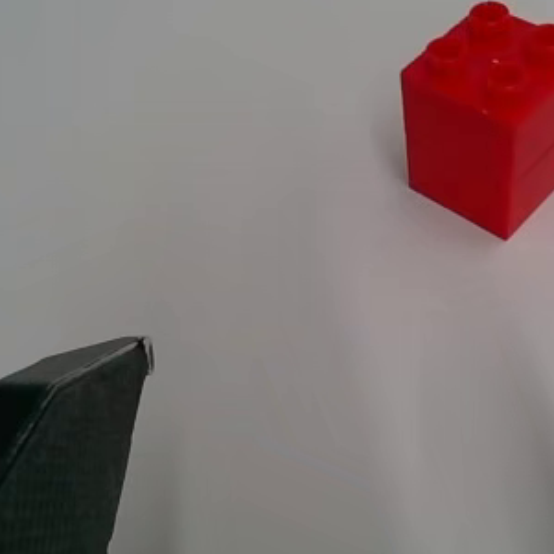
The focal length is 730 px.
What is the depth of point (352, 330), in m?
0.169
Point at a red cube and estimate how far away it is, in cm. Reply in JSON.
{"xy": [494, 94], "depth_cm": 15.6}
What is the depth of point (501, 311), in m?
0.168
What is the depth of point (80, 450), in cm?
7.8
